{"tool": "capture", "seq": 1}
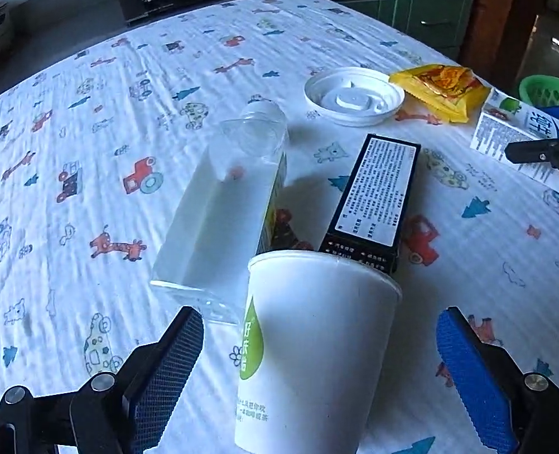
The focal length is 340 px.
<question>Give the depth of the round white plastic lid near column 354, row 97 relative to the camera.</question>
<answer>31.1 cm</answer>
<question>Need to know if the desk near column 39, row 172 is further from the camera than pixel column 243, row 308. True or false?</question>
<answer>True</answer>
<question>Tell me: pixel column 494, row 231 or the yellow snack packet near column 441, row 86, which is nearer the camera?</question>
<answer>Pixel column 494, row 231</answer>
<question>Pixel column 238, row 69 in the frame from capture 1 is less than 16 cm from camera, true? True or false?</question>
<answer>False</answer>
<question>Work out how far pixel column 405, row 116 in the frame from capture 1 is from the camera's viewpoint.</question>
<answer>30.5 cm</answer>
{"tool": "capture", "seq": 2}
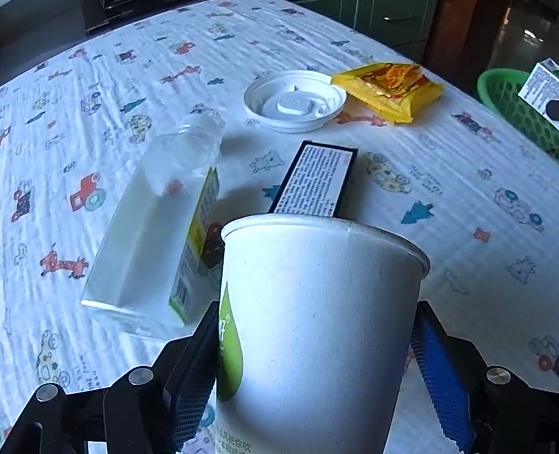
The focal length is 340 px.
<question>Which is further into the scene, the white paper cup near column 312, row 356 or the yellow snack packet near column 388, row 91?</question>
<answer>The yellow snack packet</answer>
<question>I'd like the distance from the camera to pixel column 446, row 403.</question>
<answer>7.5 cm</answer>
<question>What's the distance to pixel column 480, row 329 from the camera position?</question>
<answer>18.3 cm</answer>
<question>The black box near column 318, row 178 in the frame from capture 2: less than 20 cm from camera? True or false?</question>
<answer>False</answer>
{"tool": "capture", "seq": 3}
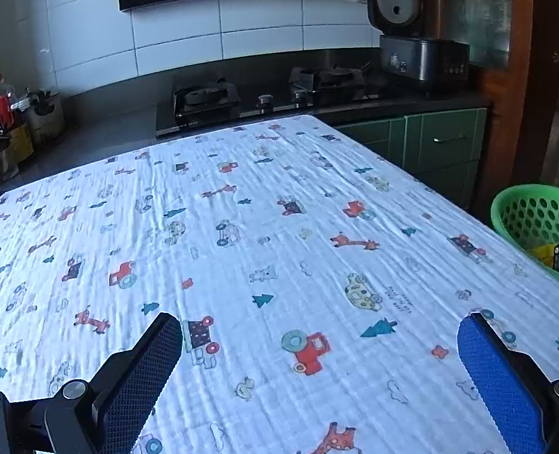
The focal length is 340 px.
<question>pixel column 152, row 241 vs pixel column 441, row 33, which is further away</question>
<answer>Pixel column 441, row 33</answer>
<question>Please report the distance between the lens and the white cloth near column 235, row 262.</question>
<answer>35.5 cm</answer>
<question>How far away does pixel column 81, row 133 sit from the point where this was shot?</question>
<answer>98.1 cm</answer>
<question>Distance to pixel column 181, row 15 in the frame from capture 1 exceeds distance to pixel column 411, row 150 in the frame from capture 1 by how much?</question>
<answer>30.6 cm</answer>
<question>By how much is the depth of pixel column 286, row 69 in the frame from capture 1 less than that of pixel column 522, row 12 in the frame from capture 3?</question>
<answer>39.7 cm</answer>
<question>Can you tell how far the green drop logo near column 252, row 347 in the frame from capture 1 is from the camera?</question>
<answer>13.2 cm</answer>
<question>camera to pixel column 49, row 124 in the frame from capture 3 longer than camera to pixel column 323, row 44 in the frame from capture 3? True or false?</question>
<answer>False</answer>
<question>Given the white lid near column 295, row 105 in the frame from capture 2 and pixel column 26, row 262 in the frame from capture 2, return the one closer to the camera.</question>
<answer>Pixel column 26, row 262 in the frame from capture 2</answer>
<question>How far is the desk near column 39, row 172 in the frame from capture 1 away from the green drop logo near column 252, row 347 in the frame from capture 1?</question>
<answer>30.9 cm</answer>
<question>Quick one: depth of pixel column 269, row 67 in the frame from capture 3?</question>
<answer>124.2 cm</answer>
